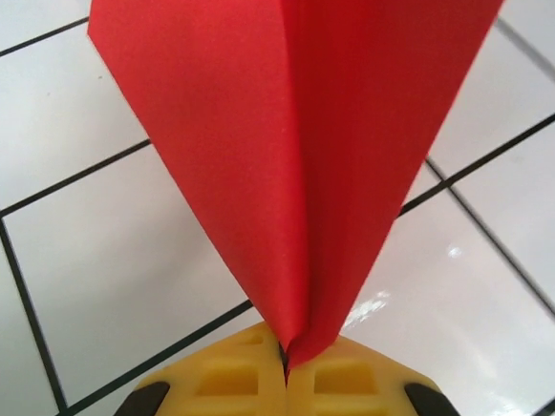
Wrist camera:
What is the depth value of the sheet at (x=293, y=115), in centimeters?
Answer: I'd say 7.6 cm.
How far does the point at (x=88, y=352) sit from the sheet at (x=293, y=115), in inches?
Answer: About 5.7 in.
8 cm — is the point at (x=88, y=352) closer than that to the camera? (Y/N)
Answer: N.
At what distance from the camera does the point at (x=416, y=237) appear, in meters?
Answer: About 0.180 m from the camera.
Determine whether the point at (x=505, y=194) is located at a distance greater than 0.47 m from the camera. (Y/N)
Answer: N.
